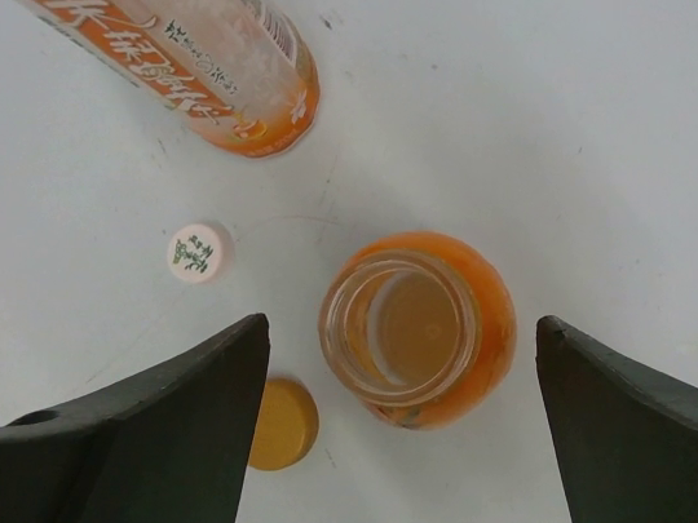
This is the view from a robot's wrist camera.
how much to nudge the hand left or right for the taller orange bottle
Report lengths in cm. Number only. Count right as positive.
Answer: -6.3
How far forward, along the gripper's axis, is the taller orange bottle from the tips of the jaws, in cm? Number only.
Answer: 6.7
